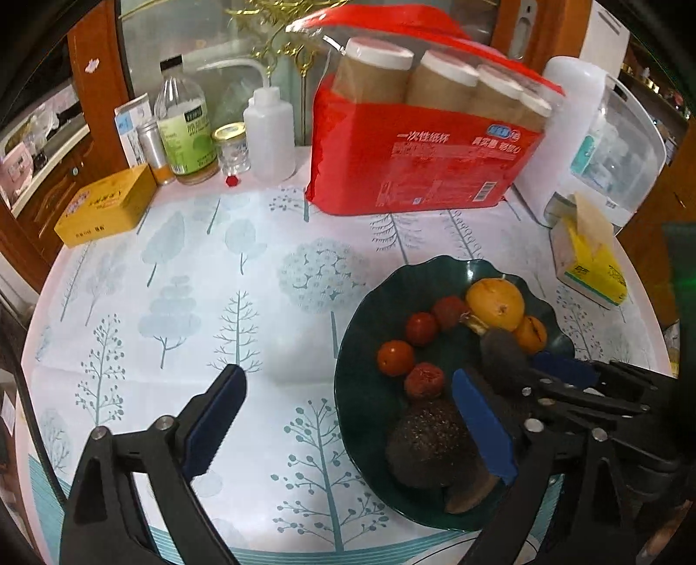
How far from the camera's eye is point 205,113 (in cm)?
25.6

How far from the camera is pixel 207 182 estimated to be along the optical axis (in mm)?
324

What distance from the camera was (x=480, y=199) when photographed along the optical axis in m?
0.31

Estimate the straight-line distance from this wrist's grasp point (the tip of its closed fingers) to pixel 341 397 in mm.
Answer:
52

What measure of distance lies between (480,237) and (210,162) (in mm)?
379

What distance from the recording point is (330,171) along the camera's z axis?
237mm

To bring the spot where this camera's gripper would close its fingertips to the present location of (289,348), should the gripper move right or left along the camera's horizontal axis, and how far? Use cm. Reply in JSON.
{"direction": "left", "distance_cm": 4.6}

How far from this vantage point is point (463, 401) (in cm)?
9.4

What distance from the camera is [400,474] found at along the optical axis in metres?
0.13

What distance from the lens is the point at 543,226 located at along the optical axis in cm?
33.4

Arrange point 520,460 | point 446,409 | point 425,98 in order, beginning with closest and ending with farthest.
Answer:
point 520,460
point 446,409
point 425,98

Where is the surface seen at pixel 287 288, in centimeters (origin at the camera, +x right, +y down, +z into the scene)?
(-5.4, -0.5, 24.1)

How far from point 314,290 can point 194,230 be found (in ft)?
0.55

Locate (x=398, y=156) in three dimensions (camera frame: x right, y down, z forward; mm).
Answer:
(48, -127, 219)

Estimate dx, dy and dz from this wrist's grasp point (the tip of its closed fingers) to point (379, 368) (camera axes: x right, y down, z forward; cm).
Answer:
(2.5, 1.9, 6.0)

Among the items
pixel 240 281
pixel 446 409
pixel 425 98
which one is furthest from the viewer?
pixel 240 281

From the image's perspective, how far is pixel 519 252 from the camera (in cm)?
29.4

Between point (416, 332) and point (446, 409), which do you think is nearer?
point (446, 409)

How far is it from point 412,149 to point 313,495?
29.6 cm

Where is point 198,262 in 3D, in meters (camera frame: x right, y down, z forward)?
(-0.155, -0.034, 0.250)

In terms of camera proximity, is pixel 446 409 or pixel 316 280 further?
pixel 316 280

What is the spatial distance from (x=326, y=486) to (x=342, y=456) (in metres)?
0.03

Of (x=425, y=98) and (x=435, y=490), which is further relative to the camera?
(x=425, y=98)

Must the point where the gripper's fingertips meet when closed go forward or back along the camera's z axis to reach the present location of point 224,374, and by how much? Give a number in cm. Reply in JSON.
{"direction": "back", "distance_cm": 3.4}

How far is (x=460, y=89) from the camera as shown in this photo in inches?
6.49

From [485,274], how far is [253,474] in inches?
10.57
